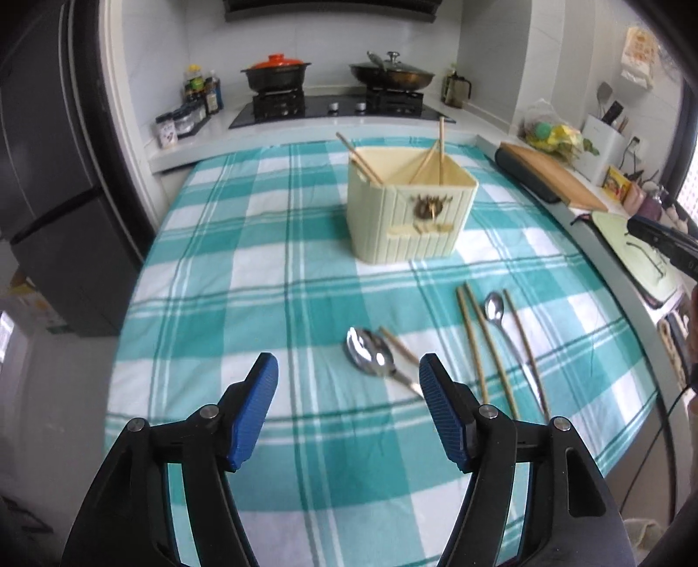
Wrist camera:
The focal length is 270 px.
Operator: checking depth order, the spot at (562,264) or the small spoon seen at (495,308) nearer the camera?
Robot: The small spoon seen at (495,308).
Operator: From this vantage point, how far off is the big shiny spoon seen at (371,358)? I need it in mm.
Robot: 268 millimetres.
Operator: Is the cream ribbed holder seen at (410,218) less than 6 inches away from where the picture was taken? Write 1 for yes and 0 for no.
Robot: 0
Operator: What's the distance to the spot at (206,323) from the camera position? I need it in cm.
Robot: 30.4 centimetres.
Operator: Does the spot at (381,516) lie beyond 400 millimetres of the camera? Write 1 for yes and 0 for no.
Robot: 0
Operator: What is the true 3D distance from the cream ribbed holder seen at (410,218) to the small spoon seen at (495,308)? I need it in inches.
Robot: 6.3 inches.
